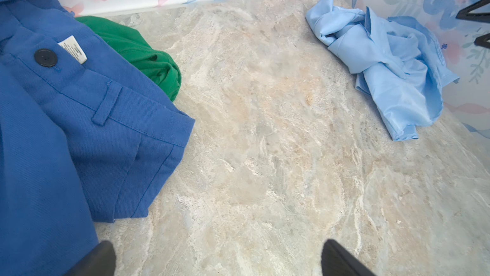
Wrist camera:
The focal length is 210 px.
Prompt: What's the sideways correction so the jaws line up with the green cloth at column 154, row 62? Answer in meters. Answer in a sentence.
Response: To be in line with the green cloth at column 154, row 62, the fingertips should slide 0.082m left.

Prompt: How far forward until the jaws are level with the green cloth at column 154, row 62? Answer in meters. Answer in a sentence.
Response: Along the tool axis, the green cloth at column 154, row 62 sits beyond the tool tip by 0.228m.

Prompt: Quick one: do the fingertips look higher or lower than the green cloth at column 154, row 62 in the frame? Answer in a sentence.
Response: In the frame, the fingertips appear lower than the green cloth at column 154, row 62.

